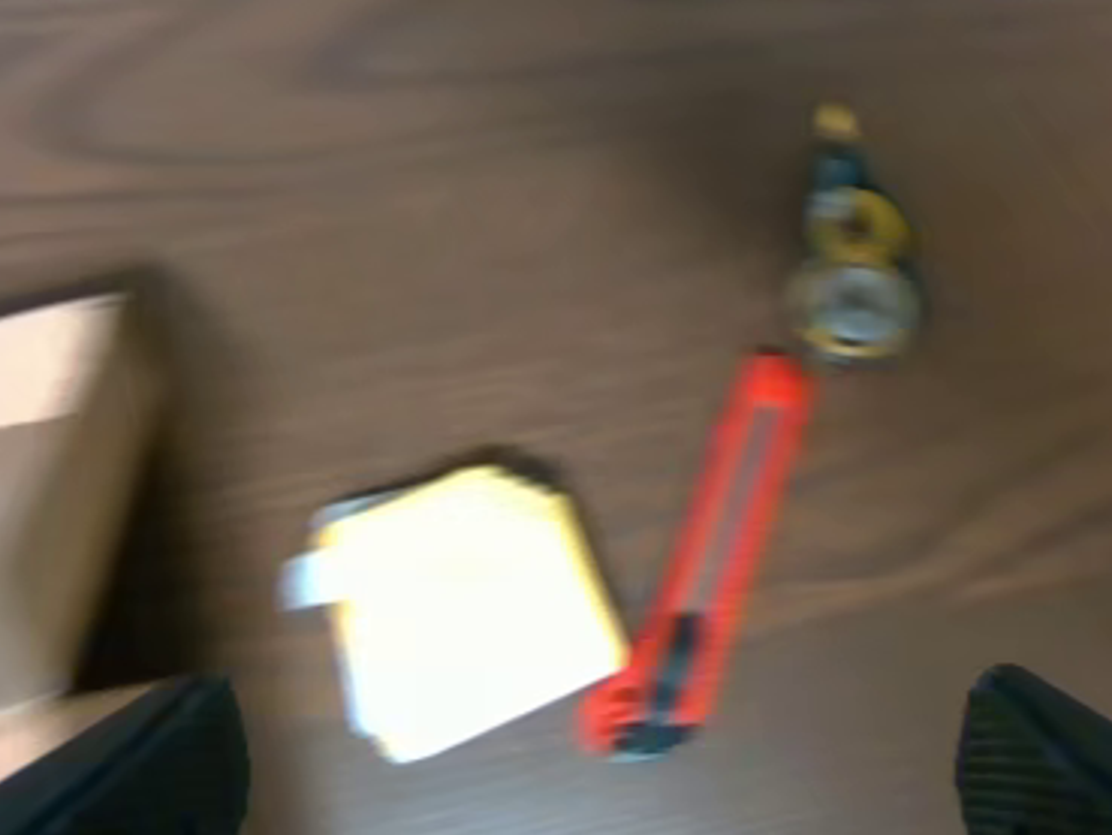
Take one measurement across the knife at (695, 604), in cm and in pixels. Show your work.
True size ≈ 14.7 cm
Edges: (624, 756), (805, 371)
Size in the image = sqrt((805 - 624)^2 + (756 - 371)^2) = 425 px
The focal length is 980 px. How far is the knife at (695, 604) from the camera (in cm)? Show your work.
Depth = focal length * true size / size in the image = 980 * 14.7 / 425 = 33.9 cm
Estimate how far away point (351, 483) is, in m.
0.355
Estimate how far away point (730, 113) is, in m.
0.377
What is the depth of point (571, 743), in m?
0.335
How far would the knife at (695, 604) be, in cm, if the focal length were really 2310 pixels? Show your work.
Depth = focal length * true size / size in the image = 2310 * 14.7 / 425 = 79.9 cm
